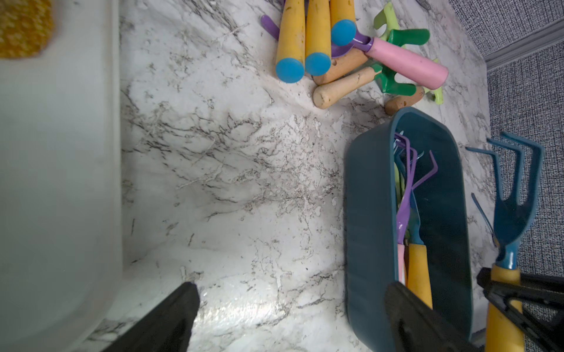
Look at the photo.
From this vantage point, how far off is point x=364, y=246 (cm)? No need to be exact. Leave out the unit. 19
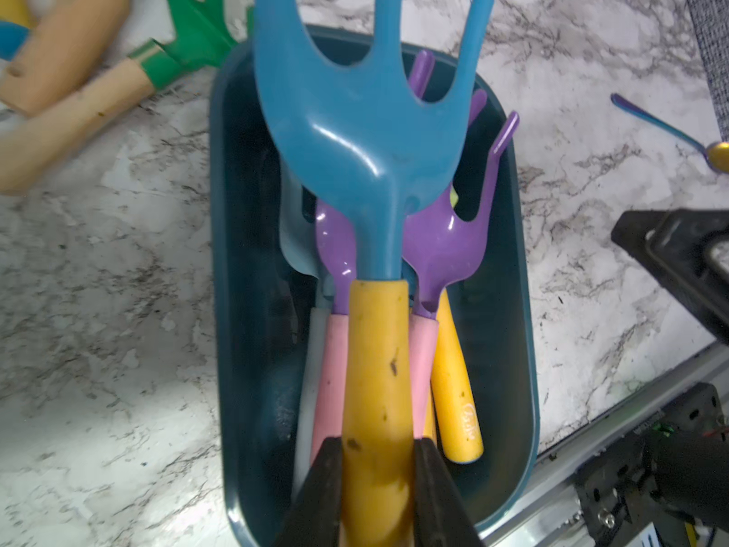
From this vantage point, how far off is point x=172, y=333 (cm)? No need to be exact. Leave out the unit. 18
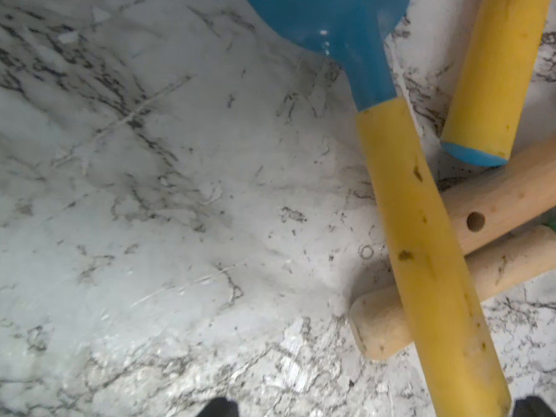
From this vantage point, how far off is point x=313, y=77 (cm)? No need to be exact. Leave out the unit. 14
